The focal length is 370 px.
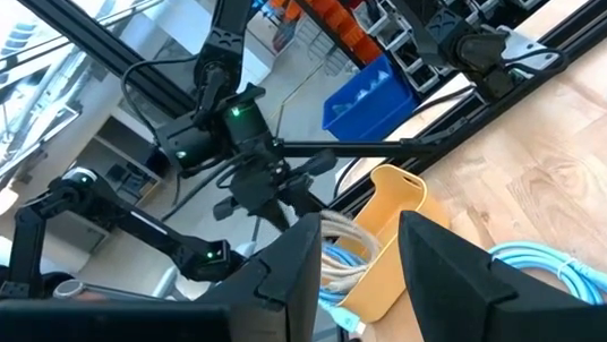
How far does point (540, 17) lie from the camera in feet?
1.949

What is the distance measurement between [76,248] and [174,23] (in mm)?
3197

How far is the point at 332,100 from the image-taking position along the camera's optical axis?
2537 millimetres

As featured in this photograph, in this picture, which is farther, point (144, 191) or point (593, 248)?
point (144, 191)

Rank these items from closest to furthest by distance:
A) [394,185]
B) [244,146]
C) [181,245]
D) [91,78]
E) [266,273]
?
[266,273] → [244,146] → [394,185] → [181,245] → [91,78]

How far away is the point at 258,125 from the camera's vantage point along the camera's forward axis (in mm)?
460

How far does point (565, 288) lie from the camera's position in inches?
12.81

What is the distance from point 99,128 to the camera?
4.860 metres

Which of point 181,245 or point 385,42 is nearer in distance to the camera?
point 181,245

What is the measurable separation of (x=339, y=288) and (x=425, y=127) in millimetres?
359

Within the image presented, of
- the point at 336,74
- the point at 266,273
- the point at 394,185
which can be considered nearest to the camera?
the point at 266,273

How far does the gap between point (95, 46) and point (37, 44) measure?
4.117 meters

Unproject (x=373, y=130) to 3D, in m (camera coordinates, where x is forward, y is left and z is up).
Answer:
(2.255, -0.436, 0.251)

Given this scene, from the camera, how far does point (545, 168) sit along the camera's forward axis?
0.420m

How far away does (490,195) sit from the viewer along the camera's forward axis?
1.506 ft

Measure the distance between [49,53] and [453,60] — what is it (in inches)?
185.40

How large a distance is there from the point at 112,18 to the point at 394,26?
3610 mm

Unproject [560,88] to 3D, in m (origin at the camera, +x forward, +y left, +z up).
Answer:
(0.475, -0.352, 0.112)

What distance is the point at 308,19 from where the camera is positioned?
2685mm

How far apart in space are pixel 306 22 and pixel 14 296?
2.531 m

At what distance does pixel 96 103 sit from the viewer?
188.51 inches

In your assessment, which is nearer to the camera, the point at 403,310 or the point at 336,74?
the point at 403,310

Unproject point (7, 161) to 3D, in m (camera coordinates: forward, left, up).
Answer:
(4.390, 3.438, 0.114)
